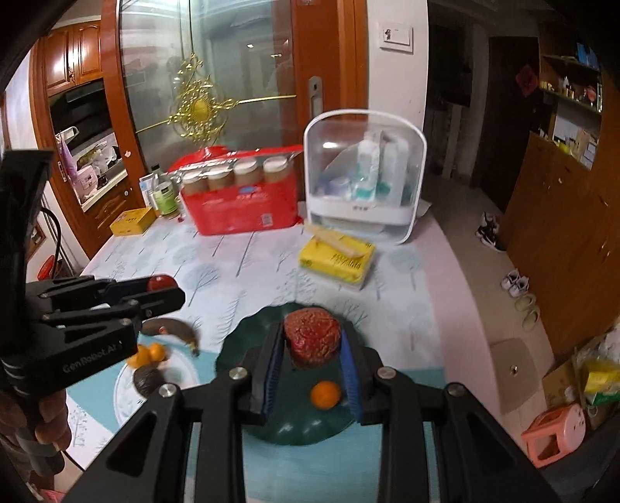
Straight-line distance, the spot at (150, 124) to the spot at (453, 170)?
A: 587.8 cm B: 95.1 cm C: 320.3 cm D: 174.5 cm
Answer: C
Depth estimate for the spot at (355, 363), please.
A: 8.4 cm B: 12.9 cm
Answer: A
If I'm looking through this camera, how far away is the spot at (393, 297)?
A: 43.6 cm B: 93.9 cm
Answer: A
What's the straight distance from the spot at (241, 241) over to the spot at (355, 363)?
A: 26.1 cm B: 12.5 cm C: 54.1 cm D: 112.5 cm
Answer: C
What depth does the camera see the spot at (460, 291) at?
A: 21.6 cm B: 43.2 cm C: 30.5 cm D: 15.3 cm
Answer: B
